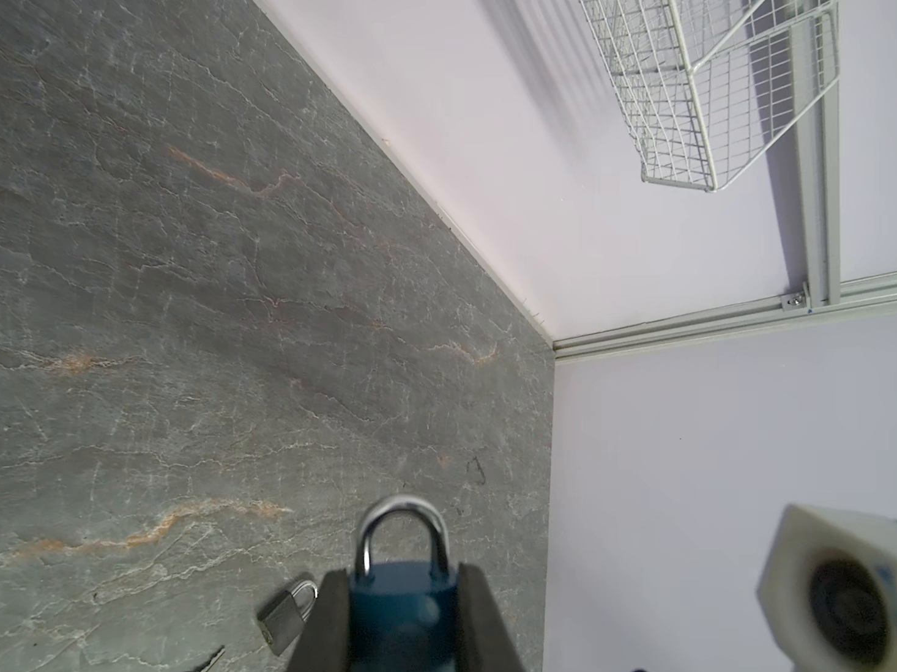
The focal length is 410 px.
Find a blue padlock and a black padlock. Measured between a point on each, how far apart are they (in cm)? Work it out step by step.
Blue padlock: at (404, 592), depth ≈ 8.2 cm
Black padlock: at (282, 617), depth ≈ 32.4 cm
Offset in the image plane ≈ 17.1 cm
Depth offset = 32.4 - 8.2 = 24.2 cm
Distance = √(offset in the image plane² + depth offset²) = √(17.1² + 24.2²) = 29.6 cm
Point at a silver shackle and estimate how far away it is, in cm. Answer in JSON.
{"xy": [404, 502], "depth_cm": 8.9}
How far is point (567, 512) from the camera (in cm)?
70.8
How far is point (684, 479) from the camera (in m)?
0.637
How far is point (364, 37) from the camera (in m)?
0.440
